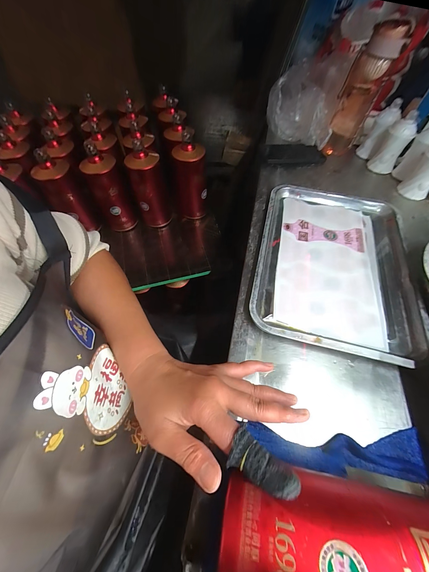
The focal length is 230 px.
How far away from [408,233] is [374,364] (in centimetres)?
28.8

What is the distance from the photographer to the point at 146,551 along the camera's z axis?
0.265m

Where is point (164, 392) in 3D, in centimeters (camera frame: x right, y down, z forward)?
(-4.6, 9.9, 20.9)

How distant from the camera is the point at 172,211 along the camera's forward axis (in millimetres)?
667

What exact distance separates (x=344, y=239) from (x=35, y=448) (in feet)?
1.672

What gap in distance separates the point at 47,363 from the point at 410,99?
3.516 ft

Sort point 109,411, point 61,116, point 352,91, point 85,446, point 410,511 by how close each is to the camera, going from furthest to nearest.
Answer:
point 61,116 > point 352,91 > point 109,411 > point 85,446 > point 410,511

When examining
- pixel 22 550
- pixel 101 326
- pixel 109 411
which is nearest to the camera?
pixel 22 550

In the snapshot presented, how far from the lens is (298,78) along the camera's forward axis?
630 millimetres

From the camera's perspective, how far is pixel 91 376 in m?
0.213

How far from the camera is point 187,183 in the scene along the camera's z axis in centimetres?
58.9

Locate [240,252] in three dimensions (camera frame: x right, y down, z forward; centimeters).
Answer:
(6.8, -8.8, 58.9)

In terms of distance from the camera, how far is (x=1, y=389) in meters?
0.145

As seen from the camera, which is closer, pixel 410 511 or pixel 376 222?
pixel 410 511

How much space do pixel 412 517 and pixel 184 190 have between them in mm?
654

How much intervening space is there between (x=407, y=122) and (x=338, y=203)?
23.9cm

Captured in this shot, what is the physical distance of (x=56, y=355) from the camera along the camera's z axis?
183 mm

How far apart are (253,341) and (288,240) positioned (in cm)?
21.5

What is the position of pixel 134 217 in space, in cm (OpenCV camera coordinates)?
(-23.6, -20.3, 67.0)

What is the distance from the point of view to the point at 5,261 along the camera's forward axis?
182 millimetres

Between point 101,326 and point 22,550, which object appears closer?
point 22,550

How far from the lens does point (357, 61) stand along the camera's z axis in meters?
0.488

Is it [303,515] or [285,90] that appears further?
[285,90]
